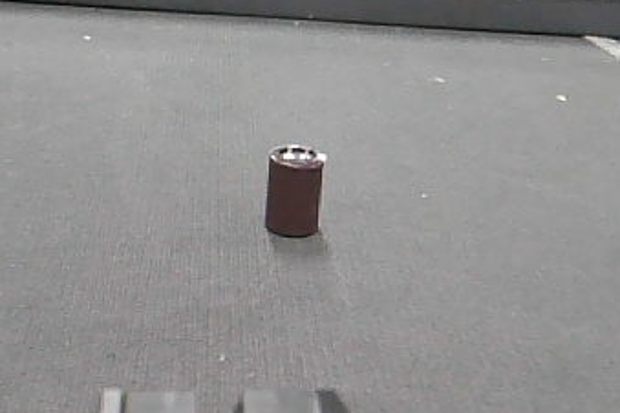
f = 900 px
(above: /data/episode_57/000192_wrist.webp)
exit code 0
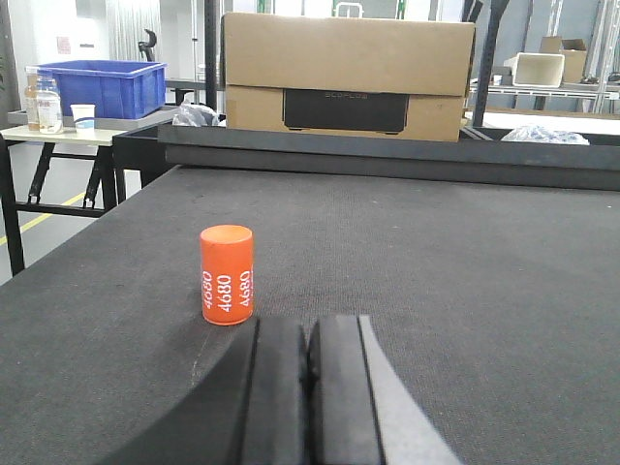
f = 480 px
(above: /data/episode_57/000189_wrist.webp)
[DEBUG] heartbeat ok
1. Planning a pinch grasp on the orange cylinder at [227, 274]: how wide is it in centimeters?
4.3
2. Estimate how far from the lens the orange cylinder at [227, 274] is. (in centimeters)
40.4
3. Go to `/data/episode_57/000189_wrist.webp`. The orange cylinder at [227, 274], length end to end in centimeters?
8.7
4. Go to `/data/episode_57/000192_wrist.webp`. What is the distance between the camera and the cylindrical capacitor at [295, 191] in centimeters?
46.7
